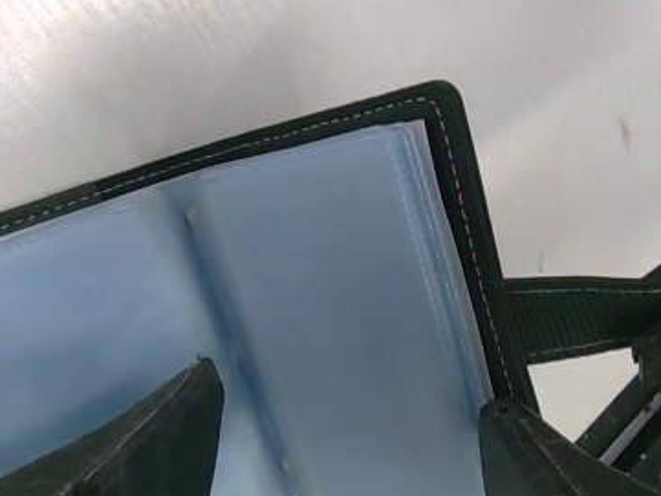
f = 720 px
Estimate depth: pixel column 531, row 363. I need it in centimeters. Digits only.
15
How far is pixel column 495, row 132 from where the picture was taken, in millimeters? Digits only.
231
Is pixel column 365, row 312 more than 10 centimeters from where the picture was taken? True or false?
true
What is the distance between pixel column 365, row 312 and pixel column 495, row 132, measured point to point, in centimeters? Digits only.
10
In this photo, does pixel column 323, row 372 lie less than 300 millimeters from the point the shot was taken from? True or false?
true
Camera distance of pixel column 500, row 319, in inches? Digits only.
6
